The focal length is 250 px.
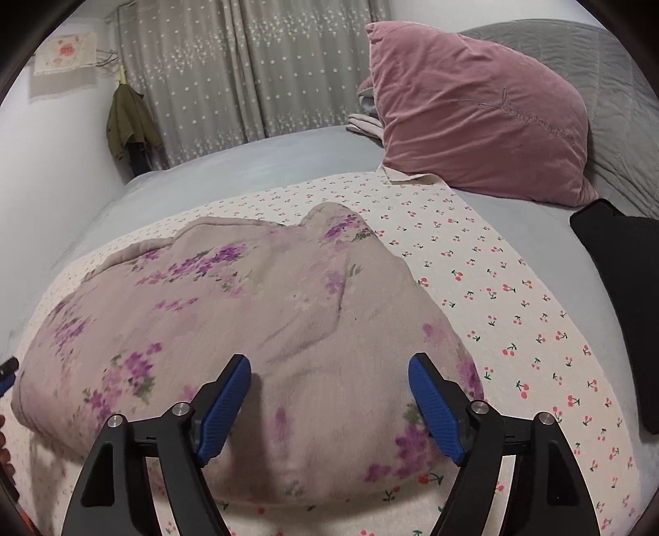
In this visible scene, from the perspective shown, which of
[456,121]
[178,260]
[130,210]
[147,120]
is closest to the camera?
[178,260]

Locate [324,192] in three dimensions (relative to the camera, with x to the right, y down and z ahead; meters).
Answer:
(-0.011, -0.197, 0.497)

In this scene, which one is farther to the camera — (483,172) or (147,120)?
(147,120)

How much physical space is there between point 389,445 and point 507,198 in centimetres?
53.6

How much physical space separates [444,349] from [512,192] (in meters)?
0.477

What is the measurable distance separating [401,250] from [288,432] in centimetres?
27.3

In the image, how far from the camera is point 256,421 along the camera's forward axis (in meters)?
0.104

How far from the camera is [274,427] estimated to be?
0.335 ft

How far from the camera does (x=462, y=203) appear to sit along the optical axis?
0.406 metres

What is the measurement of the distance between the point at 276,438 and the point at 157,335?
0.391ft

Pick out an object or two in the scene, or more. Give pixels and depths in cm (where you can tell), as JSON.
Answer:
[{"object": "grey bedcover", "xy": [247, 165], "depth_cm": 77.8}, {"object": "grey quilted headboard", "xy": [609, 83]}, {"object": "pink velvet pillow", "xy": [473, 111], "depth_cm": 32.7}, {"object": "hanging green jacket", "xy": [127, 124]}]

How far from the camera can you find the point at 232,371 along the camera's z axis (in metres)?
0.099

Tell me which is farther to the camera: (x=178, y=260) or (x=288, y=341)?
(x=178, y=260)

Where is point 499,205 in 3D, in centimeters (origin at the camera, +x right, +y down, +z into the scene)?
(33.5, -16.5, 40.2)

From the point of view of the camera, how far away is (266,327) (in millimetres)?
148

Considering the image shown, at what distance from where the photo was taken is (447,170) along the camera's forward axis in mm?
432

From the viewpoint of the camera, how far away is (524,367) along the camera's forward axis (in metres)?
0.177

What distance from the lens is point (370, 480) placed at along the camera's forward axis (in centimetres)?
8.8
